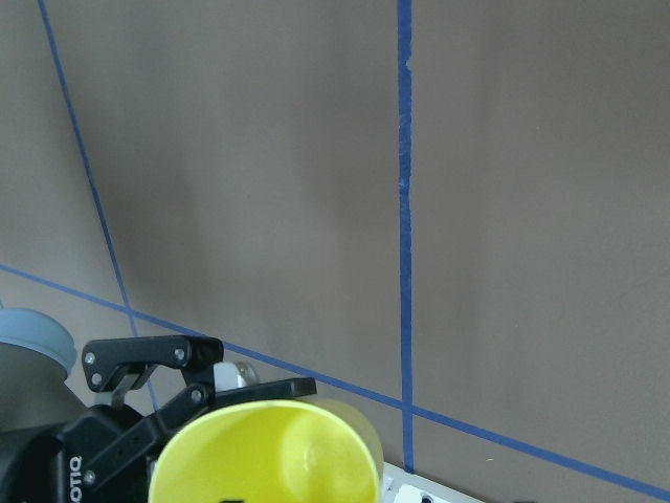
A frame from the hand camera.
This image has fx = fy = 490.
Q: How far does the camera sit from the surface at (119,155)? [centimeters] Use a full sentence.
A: Along the camera's viewing axis, the surface at (119,155) is 50.5 centimeters out.
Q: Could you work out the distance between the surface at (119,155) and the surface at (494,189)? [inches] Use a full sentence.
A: The segment joining the surface at (119,155) and the surface at (494,189) has a length of 15.0 inches.
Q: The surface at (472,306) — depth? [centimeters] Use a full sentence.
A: From where the picture was taken, the surface at (472,306) is about 36.1 centimeters away.
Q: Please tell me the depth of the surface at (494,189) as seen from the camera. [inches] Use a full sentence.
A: The z-distance from the camera to the surface at (494,189) is 12.5 inches.
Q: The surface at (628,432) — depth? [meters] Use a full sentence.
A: The surface at (628,432) appears at a camera distance of 0.336 meters.
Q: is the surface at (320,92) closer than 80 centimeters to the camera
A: yes
